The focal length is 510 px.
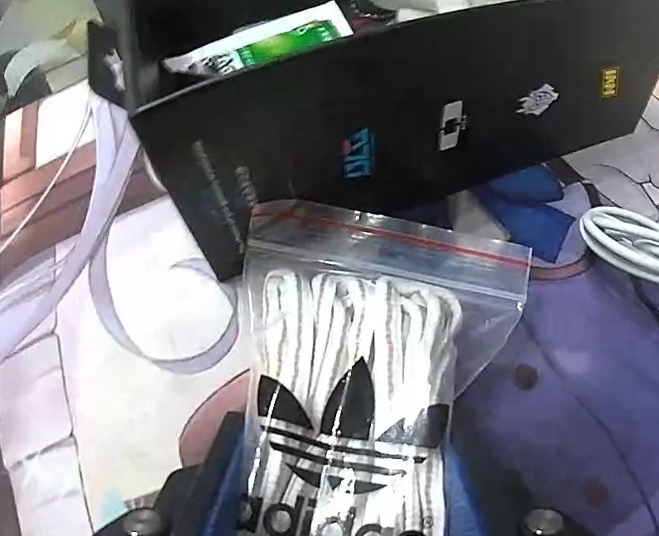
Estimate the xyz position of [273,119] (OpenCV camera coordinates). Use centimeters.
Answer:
(-1.3, -3.5, 11.5)

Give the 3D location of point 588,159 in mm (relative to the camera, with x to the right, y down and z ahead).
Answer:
(97, -42, 171)

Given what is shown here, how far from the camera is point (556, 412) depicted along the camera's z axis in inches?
5.07

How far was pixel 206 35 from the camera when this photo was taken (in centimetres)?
19.4

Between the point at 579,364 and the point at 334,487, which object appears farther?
the point at 579,364

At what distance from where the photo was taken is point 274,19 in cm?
20.1

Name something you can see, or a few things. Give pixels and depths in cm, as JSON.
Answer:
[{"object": "glossy black cardboard box", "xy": [431, 116], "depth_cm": 13.3}]

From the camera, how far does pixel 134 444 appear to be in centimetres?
13.6

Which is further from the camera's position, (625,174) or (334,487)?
(625,174)

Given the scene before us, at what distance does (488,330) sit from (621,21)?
10.2 cm

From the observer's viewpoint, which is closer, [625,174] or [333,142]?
[333,142]

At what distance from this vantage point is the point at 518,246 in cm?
14.1

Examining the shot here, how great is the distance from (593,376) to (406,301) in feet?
0.211

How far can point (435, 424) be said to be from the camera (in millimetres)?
106

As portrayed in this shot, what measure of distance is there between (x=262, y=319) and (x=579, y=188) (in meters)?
0.121

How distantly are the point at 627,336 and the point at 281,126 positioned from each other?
0.118 meters

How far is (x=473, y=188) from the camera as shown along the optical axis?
0.168 metres

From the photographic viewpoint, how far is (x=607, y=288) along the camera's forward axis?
146mm
